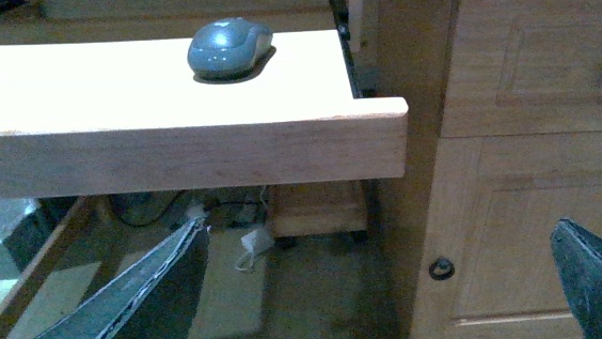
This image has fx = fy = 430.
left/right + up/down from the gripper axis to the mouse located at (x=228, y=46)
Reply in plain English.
The alignment correction needed for the mouse located at (x=228, y=46) in the gripper's own frame is 96mm left and 32mm down.
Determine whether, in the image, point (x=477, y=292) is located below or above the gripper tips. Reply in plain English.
Point (x=477, y=292) appears below the gripper tips in the image.
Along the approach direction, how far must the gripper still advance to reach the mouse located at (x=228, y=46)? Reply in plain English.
Counting only the direction the gripper points, the mouse located at (x=228, y=46) is ahead of the jaw tips by 245mm.
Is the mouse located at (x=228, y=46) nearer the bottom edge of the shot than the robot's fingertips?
No.
